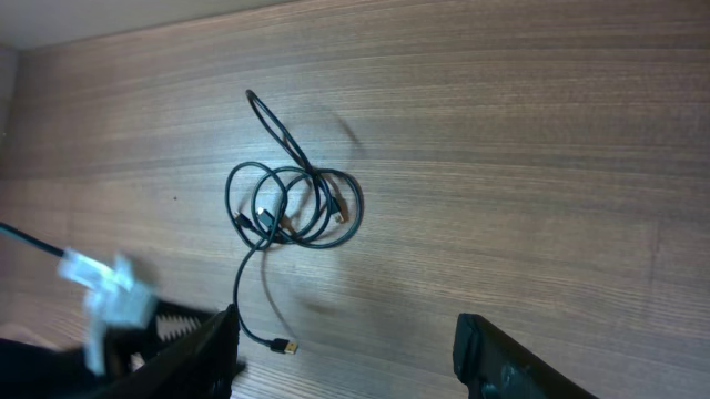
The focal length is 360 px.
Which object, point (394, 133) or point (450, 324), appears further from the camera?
point (394, 133)

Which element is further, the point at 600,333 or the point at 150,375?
the point at 600,333

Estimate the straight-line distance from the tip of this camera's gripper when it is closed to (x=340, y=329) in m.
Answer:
0.364

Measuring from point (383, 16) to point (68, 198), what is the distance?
2.095 feet

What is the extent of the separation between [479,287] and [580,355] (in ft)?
0.359

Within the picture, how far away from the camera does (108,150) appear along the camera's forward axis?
630 millimetres

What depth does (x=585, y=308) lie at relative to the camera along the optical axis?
34.9cm

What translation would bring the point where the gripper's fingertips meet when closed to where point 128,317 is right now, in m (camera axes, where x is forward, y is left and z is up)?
(0.170, 0.165, -0.054)

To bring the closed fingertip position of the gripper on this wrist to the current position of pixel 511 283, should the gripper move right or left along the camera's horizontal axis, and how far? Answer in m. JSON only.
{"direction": "right", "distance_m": 0.168}

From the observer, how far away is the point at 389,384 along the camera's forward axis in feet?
1.338

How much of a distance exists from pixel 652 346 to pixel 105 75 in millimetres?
878

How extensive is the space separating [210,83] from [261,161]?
0.167 m

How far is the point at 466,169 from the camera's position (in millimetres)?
405

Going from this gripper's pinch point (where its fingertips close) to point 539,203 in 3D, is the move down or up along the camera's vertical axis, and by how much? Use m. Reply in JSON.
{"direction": "up", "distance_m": 0.030}

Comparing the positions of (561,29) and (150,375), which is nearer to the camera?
(150,375)

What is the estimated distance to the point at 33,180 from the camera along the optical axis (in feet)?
2.295

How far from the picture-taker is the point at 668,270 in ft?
1.079

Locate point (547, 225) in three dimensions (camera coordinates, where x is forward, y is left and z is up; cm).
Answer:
(36.9, -20.2, -2.8)

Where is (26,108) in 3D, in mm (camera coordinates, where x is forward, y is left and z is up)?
(739, 675, 188)

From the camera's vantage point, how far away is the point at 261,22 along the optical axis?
0.538 metres

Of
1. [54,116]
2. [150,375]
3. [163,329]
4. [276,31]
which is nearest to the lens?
[150,375]

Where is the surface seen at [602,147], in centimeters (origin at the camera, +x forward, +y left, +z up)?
(35.9, -25.3, 5.1)

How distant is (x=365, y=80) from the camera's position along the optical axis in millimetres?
464

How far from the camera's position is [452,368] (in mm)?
386

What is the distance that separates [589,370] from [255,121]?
49.3 centimetres

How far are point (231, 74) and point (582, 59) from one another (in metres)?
0.462

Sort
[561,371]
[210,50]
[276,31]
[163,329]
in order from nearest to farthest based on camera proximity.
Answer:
[163,329] → [561,371] → [276,31] → [210,50]
